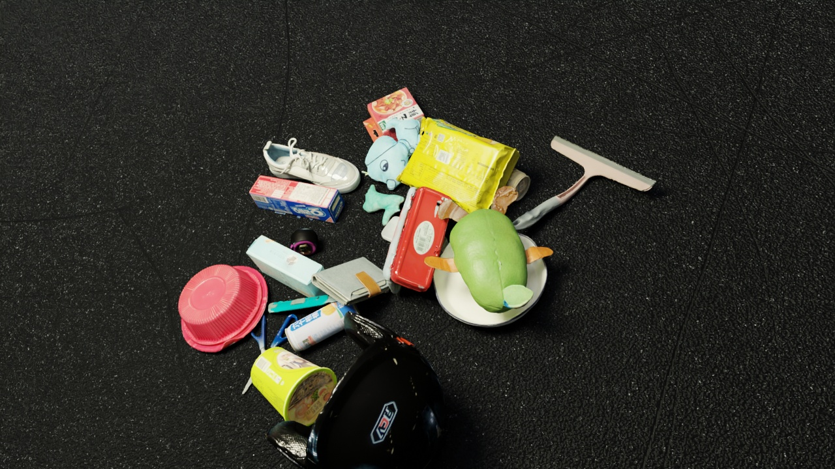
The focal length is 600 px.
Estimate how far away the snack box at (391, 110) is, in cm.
138.4
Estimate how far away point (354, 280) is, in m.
1.097
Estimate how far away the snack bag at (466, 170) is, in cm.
119.0
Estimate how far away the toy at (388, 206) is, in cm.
125.2
